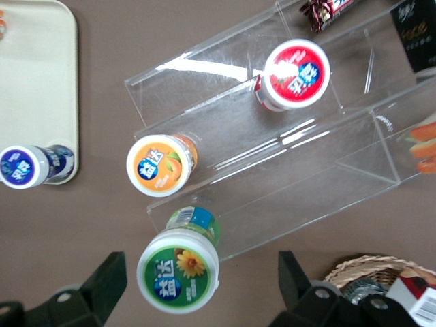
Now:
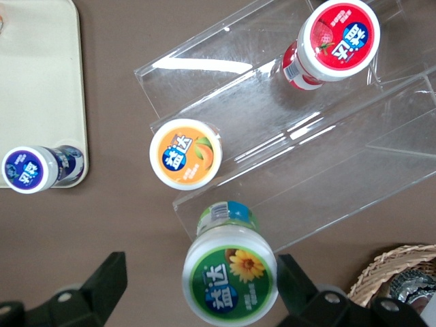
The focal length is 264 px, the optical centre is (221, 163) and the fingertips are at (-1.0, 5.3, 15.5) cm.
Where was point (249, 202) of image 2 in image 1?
[216, 209]
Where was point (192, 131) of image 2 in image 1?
[164, 146]
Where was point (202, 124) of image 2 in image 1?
[174, 140]
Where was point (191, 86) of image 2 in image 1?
[176, 98]
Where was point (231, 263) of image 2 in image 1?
[178, 260]
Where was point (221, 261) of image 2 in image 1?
[170, 257]
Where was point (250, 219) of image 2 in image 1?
[210, 225]
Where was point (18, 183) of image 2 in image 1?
[10, 179]
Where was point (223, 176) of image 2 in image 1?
[194, 185]
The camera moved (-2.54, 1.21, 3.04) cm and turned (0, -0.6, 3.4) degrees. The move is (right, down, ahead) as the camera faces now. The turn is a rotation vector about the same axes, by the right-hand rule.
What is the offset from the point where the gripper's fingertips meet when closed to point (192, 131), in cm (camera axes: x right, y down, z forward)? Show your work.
In image 1: (164, 146)
Lens distortion: small
Corrected for the turn = (164, 146) rotated by (0, 0.6, -3.4) degrees = (166, 149)
Parallax in x = 166 - 192 = -26 px
Pixels from centre = 166 - 221 = -55 px
Depth = (focal length × move right - pixels from centre × move ahead) / parallax = (264 × (-2.54) - (-55) × 3.04) / (-26) = (-670.56 - (-167.2)) / (-26) = -503.36 / (-26) = 19.4 cm
Right of the camera = (x - centre x) × depth / focal length = (192 - 221) × 19.4 / 264 = -2.1 cm
Down from the camera = (y - centre y) × depth / focal length = (131 - 163) × 19.4 / 264 = -2.4 cm
From the fingertips = (right, down, depth) - fingertips = (-2.1, -2.4, 19.4) - (-1.0, 5.3, 15.5) = (-1.1, -7.7, 3.9) cm
If I closed now, would that point be between the fingertips? no
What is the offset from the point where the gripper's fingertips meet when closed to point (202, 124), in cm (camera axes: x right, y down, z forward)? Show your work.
In image 1: (174, 140)
Lens distortion: small
Corrected for the turn = (174, 140) rotated by (0, 0.6, -3.4) degrees = (176, 143)
Parallax in x = 176 - 202 = -26 px
Pixels from centre = 176 - 221 = -45 px
Depth = (focal length × move right - pixels from centre × move ahead) / parallax = (264 × (-2.54) - (-45) × 3.04) / (-26) = (-670.56 - (-136.8)) / (-26) = -533.76 / (-26) = 20.5 cm
Right of the camera = (x - centre x) × depth / focal length = (202 - 221) × 20.5 / 264 = -1.5 cm
Down from the camera = (y - centre y) × depth / focal length = (124 - 163) × 20.5 / 264 = -3.0 cm
From the fingertips = (right, down, depth) - fingertips = (-1.5, -3.0, 20.5) - (-1.0, 5.3, 15.5) = (-0.5, -8.3, 5.0) cm
If I closed now, would that point be between the fingertips? no
